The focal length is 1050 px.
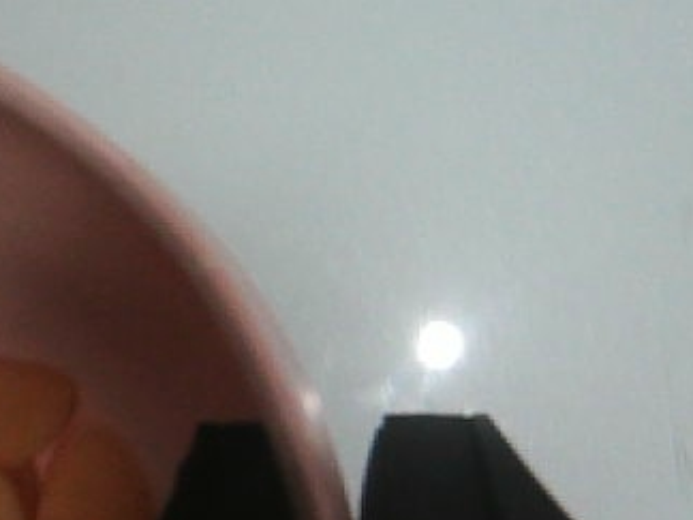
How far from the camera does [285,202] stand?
38.9 cm

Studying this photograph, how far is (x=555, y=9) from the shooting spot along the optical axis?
0.444 metres

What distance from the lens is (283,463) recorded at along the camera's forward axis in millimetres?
104

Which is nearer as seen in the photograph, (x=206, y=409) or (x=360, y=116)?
(x=206, y=409)

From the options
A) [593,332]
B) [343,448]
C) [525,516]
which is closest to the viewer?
[525,516]

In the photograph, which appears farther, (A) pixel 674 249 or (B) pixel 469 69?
(B) pixel 469 69

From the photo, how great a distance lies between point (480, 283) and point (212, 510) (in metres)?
0.282

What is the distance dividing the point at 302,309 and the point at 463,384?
0.060 m

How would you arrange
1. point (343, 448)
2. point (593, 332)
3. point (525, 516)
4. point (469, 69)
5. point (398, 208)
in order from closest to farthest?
point (525, 516), point (343, 448), point (593, 332), point (398, 208), point (469, 69)

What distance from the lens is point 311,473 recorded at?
102 millimetres

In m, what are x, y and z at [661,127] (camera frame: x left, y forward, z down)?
(-0.123, 0.413, -0.052)

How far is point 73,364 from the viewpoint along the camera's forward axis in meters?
0.153

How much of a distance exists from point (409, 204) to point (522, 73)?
8.0 cm

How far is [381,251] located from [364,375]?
0.049 metres

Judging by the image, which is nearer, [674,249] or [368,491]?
[368,491]

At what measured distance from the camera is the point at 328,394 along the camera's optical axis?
13.75 inches

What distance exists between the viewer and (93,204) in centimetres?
14.4

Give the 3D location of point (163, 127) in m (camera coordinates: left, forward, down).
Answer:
(0.071, 0.405, -0.051)

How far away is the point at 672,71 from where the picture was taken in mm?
428

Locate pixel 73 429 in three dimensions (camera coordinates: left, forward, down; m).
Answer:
(0.039, 0.153, 0.024)

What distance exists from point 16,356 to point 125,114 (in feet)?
0.871

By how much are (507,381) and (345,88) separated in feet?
0.450

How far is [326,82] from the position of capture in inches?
16.50
